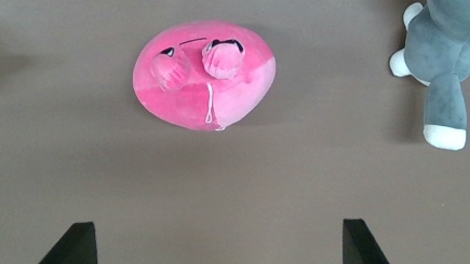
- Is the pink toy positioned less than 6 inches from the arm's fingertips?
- No.
